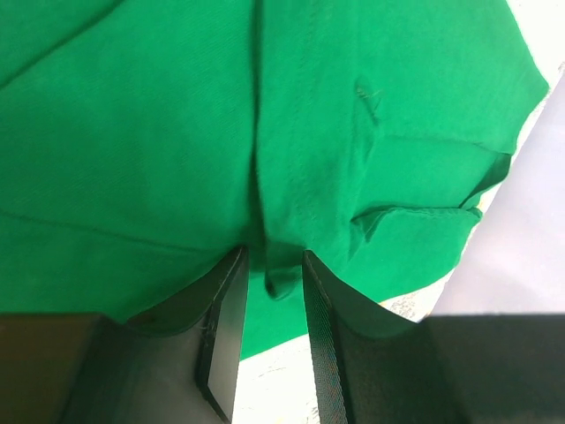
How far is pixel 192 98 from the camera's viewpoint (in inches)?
4.10

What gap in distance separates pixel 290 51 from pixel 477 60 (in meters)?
0.200

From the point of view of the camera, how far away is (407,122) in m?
0.213

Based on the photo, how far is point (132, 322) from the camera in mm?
71

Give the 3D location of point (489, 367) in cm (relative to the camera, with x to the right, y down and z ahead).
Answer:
(1.9, 1.4, 3.1)

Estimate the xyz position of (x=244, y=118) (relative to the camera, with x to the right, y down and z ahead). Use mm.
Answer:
(-11, -33, 118)

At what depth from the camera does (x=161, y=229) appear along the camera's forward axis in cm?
11.7

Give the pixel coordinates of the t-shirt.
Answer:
(177, 132)

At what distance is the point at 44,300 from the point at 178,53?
83mm

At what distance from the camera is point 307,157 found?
0.143 metres

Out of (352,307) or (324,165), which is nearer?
(352,307)

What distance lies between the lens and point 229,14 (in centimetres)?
9.9

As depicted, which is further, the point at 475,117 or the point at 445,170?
the point at 445,170

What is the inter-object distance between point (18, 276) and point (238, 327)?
6.7 cm

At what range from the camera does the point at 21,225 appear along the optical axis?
9.0 centimetres

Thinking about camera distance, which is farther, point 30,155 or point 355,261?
point 355,261

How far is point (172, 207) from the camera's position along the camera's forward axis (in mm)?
115
